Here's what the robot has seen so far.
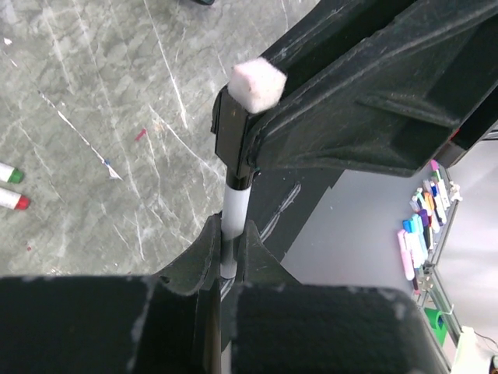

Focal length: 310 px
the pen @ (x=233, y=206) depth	113 mm
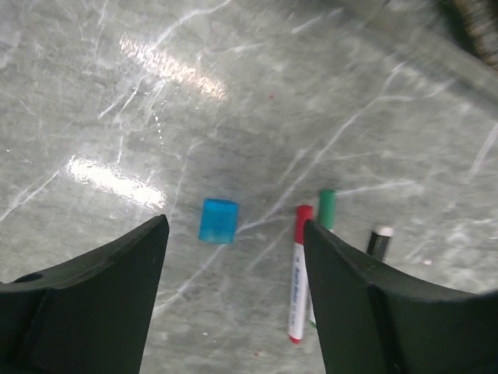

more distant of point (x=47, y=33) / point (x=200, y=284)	Point (x=200, y=284)
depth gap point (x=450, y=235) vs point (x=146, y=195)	44 mm
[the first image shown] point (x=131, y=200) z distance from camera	314 mm
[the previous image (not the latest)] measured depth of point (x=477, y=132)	115 mm
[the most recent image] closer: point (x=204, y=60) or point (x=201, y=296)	Point (x=204, y=60)
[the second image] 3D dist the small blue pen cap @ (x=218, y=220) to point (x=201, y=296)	72 mm
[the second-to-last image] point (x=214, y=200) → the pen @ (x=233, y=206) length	266 mm
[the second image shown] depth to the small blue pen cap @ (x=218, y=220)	228 mm
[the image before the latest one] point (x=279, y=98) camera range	79 mm
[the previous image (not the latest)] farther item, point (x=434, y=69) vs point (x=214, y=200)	Point (x=214, y=200)
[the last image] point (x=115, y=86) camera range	210 mm
